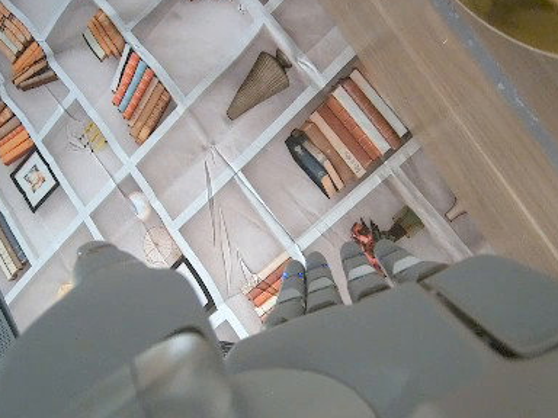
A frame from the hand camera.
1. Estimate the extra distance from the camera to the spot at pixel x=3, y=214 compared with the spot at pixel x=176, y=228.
Around 12.4 cm, I think.
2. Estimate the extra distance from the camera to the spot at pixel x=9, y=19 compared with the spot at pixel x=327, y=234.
Around 22.3 cm, I think.
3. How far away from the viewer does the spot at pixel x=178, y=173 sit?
Around 60.2 cm.
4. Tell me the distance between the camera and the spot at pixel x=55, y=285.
About 66.4 cm.
